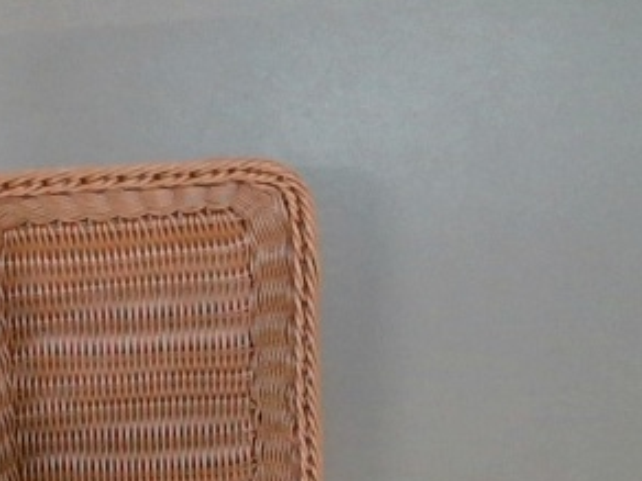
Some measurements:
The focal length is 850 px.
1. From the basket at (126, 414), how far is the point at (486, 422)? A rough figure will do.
25 centimetres
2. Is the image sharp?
No, it looks somewhat soft and low in resolution.
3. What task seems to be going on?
No task is clear, as only part of an empty-looking woven basket on a plain grey surface is in view.
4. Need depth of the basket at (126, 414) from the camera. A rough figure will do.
57 centimetres
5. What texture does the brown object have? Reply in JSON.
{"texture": "woven"}
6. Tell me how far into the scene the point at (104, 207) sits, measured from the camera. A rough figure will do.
55 centimetres
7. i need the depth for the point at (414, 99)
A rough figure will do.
59 centimetres
